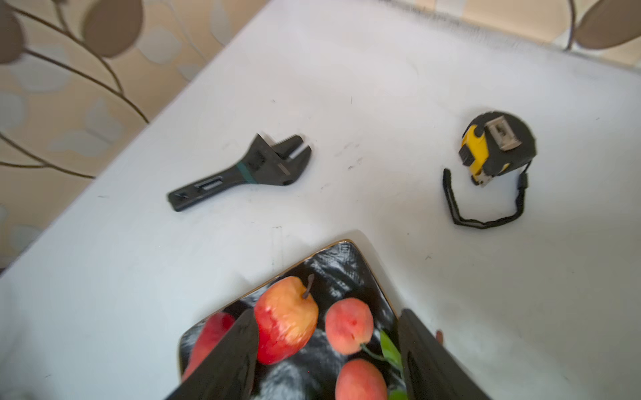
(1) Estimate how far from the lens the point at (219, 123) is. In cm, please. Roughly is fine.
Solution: 34 centimetres.
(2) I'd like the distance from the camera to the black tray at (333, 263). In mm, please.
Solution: Somewhere near 223 millimetres.
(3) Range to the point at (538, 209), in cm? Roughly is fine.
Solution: I'd say 23 centimetres.
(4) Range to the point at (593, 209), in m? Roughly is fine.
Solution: Roughly 0.22 metres.
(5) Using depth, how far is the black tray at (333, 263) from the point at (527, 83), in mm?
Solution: About 319 millimetres apart.
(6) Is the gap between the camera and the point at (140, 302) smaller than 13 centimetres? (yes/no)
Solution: No.
